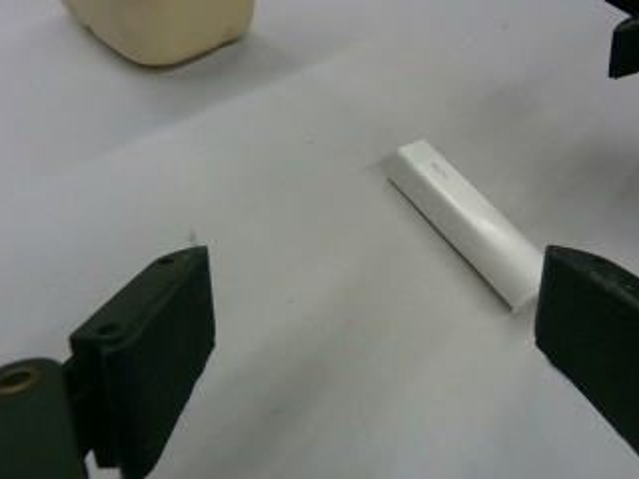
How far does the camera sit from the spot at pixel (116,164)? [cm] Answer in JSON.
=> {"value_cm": 19.5}
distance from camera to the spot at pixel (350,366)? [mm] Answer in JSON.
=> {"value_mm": 160}
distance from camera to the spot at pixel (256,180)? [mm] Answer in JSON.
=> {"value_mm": 204}
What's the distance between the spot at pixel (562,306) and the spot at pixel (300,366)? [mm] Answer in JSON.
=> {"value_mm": 97}
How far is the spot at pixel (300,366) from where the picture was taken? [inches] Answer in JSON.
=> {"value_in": 6.2}
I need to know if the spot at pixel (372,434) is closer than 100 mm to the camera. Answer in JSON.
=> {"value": false}
